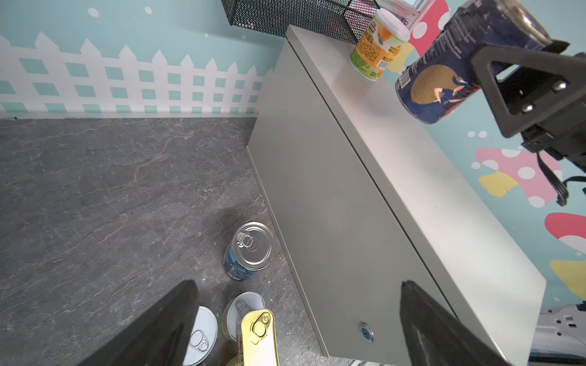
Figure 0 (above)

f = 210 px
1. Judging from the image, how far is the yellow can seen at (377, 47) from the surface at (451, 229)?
30.4 centimeters
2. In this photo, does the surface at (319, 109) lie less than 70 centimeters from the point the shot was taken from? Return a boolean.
true
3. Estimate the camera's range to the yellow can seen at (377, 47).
36.8 centimeters
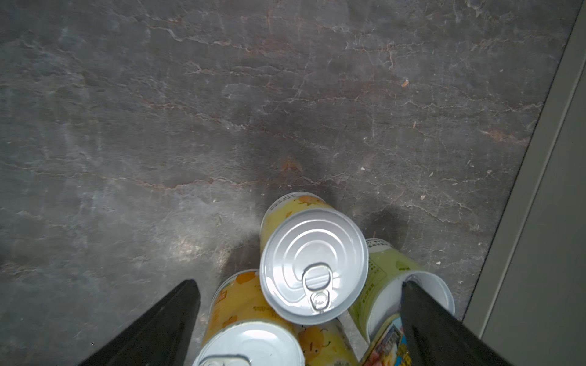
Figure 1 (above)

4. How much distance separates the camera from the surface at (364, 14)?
19.0 centimeters
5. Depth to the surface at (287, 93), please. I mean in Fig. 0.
41.7 centimeters
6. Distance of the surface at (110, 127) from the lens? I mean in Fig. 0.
49.3 centimeters
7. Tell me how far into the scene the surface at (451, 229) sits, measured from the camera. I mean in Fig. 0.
26.5 centimeters
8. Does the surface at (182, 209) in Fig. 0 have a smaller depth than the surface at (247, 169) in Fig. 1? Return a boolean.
false
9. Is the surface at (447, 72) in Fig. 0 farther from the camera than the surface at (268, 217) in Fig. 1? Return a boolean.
true
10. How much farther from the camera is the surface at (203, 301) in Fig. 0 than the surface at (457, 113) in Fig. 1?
18.3 centimeters
